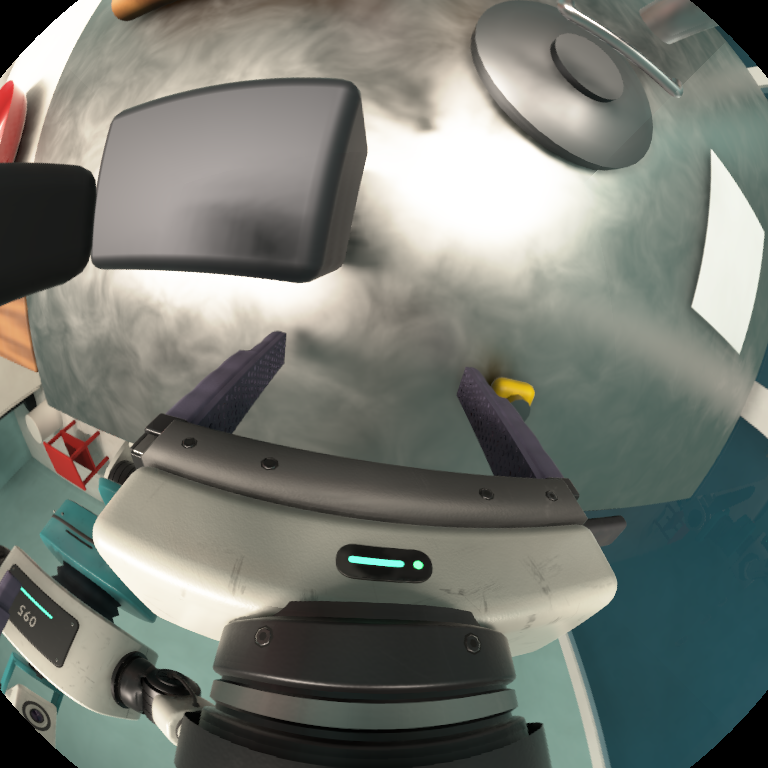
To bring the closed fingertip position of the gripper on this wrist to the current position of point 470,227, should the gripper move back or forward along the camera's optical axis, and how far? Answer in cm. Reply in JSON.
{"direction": "back", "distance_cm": 2.1}

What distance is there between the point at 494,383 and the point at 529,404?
0.114ft

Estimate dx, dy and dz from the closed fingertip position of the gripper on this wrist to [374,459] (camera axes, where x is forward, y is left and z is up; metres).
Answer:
(0.066, 0.002, -0.085)

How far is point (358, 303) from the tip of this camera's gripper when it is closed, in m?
0.047

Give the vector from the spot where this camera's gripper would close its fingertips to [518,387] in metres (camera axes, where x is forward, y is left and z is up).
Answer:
(0.001, -0.109, -0.017)

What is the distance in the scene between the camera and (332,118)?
67 millimetres

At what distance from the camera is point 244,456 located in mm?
69

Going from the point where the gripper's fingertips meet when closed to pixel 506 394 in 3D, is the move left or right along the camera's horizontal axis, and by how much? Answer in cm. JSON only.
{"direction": "right", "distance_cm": 9.8}

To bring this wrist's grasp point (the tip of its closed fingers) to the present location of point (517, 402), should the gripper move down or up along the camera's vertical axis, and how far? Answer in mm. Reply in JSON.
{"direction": "down", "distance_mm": 27}

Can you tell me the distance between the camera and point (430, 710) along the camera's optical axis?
0.021m

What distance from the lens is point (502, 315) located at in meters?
0.215

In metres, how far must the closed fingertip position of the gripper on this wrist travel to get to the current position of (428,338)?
0.048

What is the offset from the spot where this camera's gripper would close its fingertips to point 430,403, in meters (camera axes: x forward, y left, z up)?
(0.040, -0.046, -0.030)

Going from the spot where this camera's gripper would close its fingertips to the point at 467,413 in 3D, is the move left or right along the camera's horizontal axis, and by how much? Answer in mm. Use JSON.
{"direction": "right", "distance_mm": 61}

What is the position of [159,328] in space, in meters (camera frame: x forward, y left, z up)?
(0.213, 0.205, 0.051)

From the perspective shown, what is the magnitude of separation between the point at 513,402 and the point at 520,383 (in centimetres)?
2.0

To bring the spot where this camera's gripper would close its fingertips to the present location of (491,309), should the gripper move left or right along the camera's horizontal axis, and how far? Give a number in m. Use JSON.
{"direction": "right", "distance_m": 0.090}

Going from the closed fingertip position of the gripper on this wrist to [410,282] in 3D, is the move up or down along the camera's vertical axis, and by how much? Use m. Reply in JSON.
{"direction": "up", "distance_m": 0.059}

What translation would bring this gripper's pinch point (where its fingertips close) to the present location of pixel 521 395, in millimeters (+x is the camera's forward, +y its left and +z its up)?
(1, -111, -23)

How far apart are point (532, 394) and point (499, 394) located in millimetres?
29
